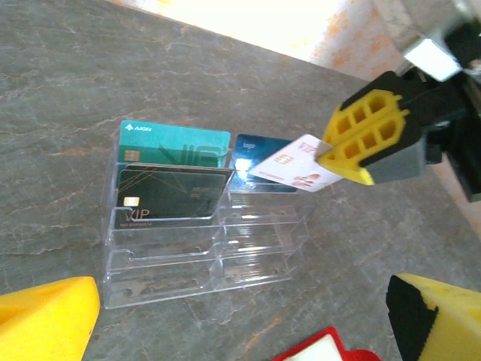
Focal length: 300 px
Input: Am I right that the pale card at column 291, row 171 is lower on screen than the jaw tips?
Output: No.
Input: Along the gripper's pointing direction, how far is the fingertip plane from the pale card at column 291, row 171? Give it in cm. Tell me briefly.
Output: Approximately 13.7 centimetres.
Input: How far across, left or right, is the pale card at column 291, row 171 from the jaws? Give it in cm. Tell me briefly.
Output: Looks like 3.8 centimetres right.
